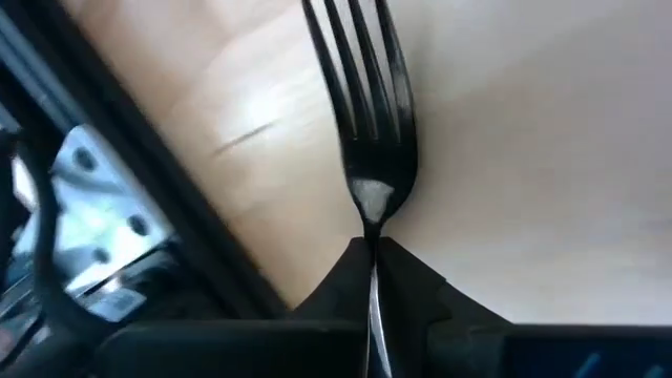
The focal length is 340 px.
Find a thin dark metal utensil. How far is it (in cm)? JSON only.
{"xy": [379, 140], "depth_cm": 8.9}
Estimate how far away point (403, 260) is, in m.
0.087
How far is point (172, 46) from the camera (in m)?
0.105
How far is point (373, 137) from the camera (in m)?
0.089
